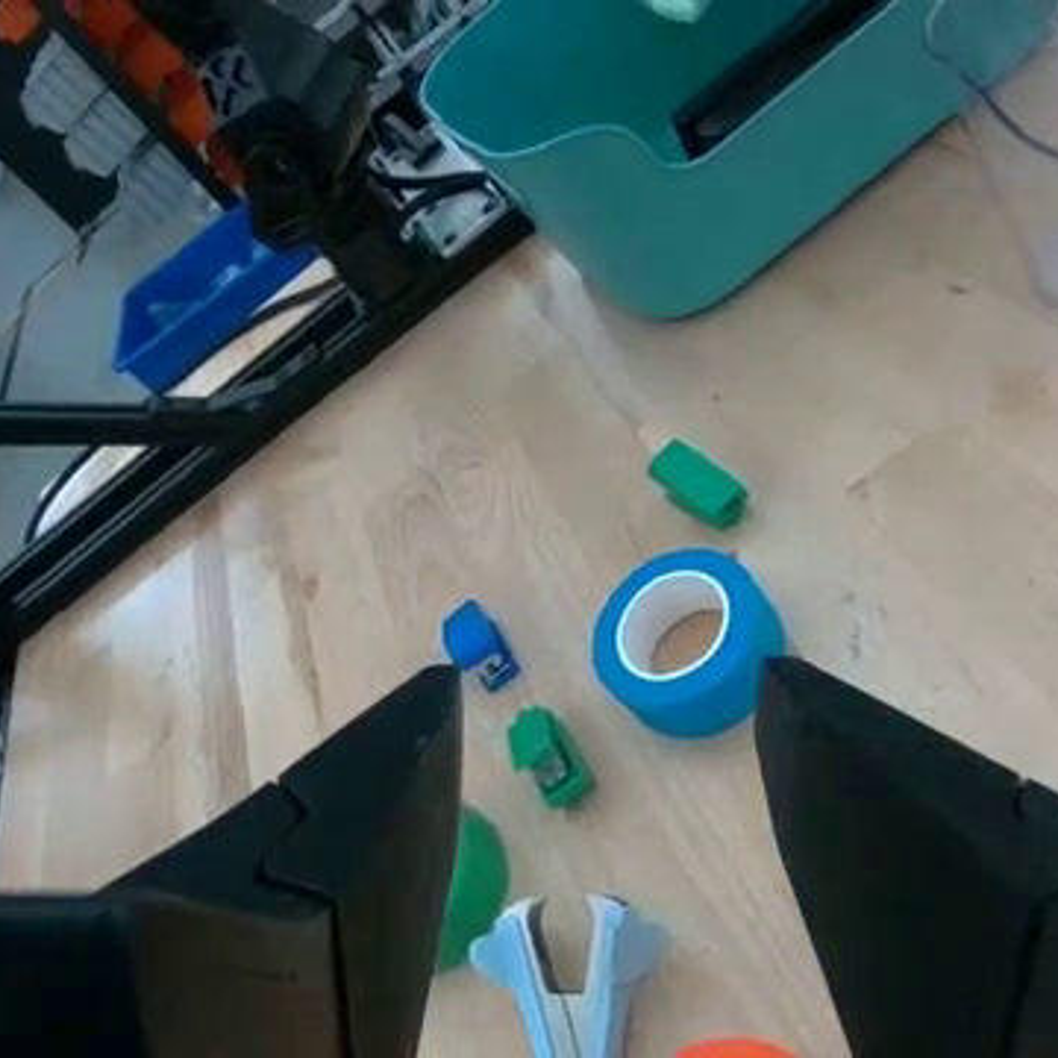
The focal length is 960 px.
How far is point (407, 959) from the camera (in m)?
0.08
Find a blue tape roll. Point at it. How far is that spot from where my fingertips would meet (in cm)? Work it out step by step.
Where the fingertips would meet: pixel (610, 699), depth ≈ 10.9 cm
Blue tape roll: pixel (692, 703), depth ≈ 31.0 cm
Forward = object depth - fingertip depth = 31.0 - 10.9 = 20.1 cm
Right of the fingertips ≈ 4.6 cm
Down from the fingertips ≈ 3.6 cm
Total distance = sqrt(forward^2 + right^2 + down^2) = sqrt(20.1^2 + 4.6^2 + 3.6^2) = 20.9 cm
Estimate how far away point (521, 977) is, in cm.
28.4
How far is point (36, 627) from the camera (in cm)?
64.6
